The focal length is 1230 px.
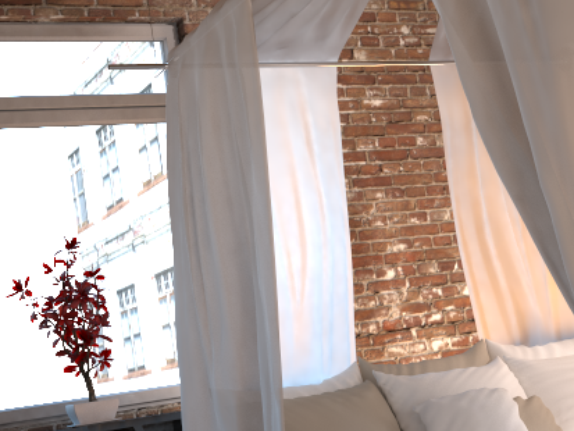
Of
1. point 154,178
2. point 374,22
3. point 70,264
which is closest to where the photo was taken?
point 70,264

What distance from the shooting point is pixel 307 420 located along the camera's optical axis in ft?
13.7

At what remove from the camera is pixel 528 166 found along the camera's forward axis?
2701 mm

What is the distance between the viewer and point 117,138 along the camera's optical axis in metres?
5.82

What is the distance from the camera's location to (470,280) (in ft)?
16.1

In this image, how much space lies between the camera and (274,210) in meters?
4.58

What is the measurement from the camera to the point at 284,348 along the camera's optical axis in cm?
446

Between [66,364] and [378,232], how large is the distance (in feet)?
5.55

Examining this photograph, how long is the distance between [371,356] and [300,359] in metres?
1.63

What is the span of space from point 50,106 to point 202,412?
2024 mm

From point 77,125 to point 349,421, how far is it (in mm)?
2247

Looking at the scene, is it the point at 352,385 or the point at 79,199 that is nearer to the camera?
the point at 352,385

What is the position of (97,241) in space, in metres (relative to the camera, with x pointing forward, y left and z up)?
(5.70, 0.86, -0.12)

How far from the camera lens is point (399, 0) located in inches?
255

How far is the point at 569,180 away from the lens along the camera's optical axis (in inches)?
97.3

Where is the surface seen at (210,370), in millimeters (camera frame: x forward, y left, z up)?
(4139, 252, -523)

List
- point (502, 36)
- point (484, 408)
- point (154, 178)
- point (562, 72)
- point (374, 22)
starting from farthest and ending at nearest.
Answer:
point (374, 22) > point (154, 178) > point (484, 408) > point (502, 36) > point (562, 72)

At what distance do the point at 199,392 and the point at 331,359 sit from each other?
57 centimetres

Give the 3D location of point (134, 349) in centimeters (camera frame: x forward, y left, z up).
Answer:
(567, 69, -62)

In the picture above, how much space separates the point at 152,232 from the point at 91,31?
0.98 meters

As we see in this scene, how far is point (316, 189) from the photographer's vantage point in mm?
4639

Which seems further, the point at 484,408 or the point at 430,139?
the point at 430,139

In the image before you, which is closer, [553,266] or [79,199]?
[553,266]
